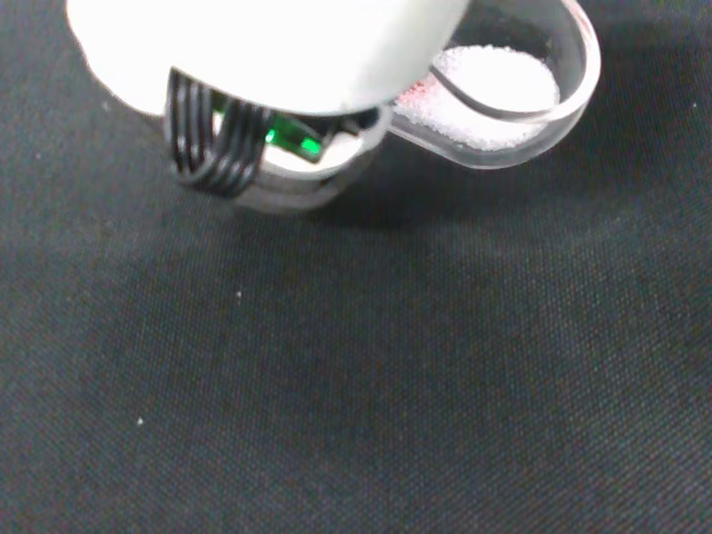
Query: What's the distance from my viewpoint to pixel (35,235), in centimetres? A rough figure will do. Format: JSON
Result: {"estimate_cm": 13}
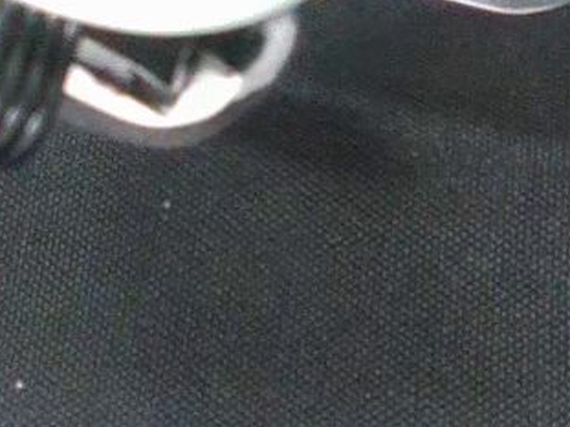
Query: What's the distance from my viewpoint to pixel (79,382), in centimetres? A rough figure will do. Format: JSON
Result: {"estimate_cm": 12}
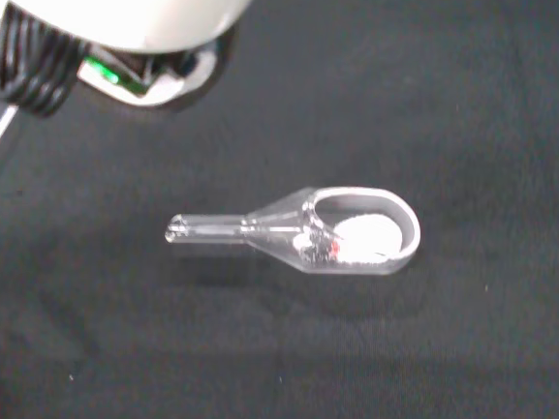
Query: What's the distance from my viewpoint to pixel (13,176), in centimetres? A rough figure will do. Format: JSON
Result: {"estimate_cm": 29}
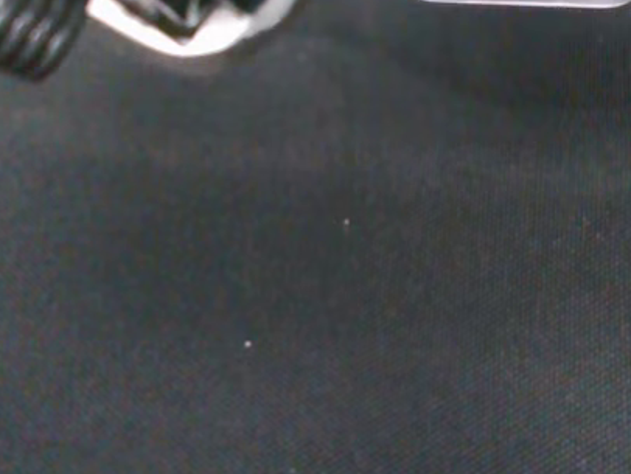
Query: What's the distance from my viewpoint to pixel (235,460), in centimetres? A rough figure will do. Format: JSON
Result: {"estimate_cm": 14}
